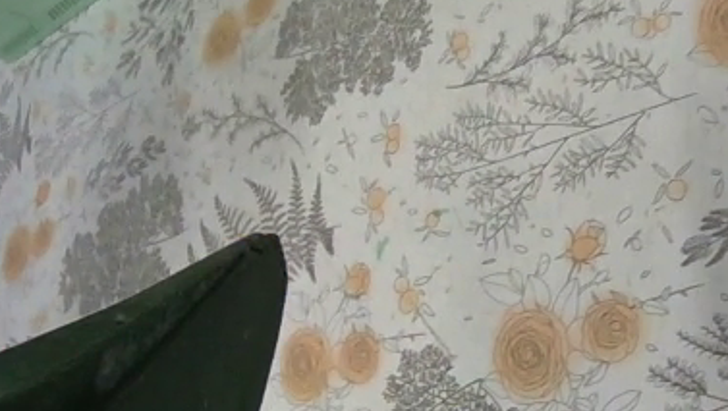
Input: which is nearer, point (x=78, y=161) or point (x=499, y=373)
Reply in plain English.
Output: Point (x=499, y=373) sits closer.
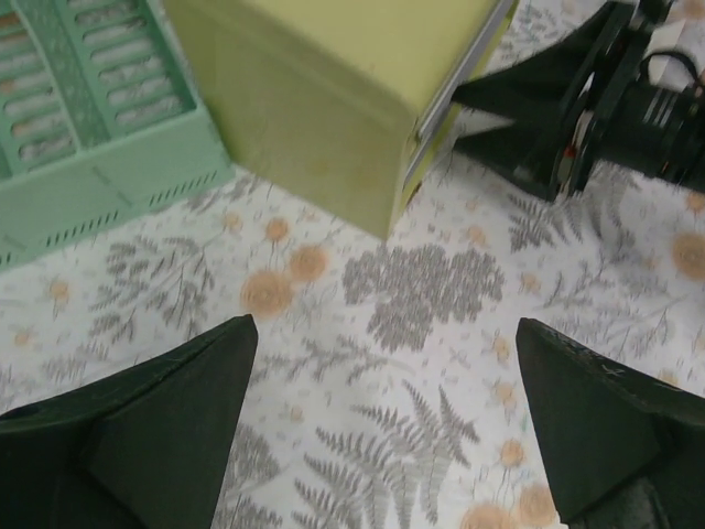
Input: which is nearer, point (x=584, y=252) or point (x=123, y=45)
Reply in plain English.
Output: Point (x=584, y=252) sits closer.
